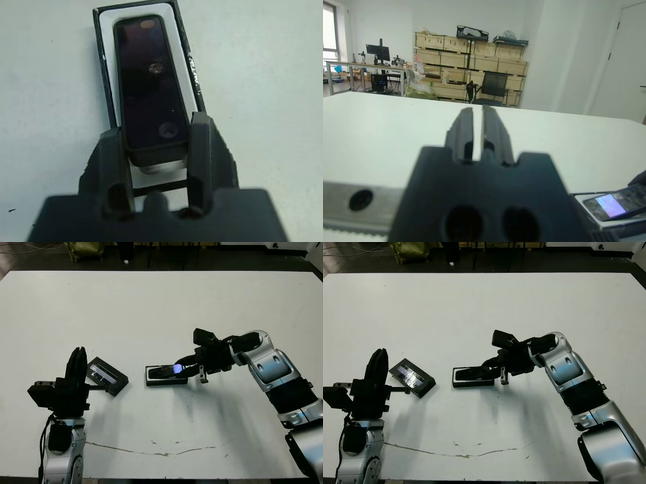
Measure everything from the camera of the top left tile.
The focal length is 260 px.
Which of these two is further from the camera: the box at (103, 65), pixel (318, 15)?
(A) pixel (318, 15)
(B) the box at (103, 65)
(A) pixel (318, 15)
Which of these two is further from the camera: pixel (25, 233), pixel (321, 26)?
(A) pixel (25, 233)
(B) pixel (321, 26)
(B) pixel (321, 26)
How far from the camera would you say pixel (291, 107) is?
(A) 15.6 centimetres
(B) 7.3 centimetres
(A) 15.6 centimetres
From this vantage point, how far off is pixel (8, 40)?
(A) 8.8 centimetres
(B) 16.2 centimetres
(B) 16.2 centimetres
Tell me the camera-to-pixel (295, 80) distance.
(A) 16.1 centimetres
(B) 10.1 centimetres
(A) 16.1 centimetres
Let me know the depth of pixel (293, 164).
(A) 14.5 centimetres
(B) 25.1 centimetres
(A) 14.5 centimetres
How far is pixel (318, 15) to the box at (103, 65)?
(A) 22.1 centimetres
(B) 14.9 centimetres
(B) 14.9 centimetres
